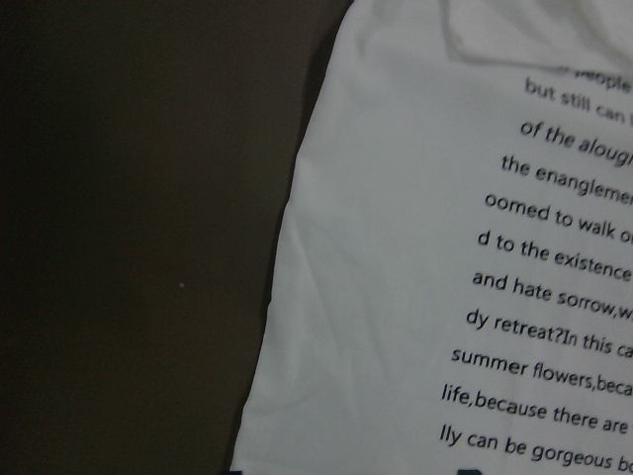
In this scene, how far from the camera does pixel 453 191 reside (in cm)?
26.6

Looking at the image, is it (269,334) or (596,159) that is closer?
(269,334)

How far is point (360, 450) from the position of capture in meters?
0.25

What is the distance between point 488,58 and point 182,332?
235mm

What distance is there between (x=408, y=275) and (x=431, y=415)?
0.08 metres

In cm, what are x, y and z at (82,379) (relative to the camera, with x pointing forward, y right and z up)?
(22.9, -11.7, -7.0)

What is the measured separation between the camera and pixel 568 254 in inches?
10.91

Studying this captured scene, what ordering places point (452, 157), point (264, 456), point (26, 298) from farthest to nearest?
point (452, 157) → point (264, 456) → point (26, 298)

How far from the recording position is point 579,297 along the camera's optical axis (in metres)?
0.28

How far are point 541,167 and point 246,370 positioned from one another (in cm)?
20.9

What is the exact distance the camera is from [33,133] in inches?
8.90

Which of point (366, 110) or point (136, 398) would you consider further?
point (366, 110)

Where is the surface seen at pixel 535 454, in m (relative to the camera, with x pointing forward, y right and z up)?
(0.267, 0.127, -0.125)

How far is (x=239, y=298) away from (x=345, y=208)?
0.247 feet

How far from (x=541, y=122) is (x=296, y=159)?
0.15 m

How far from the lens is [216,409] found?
0.793 ft

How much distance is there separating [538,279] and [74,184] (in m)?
0.26

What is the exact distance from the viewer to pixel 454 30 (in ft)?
0.89

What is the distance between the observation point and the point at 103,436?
23.1cm

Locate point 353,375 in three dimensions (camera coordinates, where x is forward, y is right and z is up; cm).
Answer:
(25.2, 2.0, -7.4)

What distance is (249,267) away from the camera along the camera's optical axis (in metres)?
0.25

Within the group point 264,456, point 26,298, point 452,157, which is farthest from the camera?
point 452,157

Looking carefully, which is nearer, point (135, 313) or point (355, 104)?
point (135, 313)
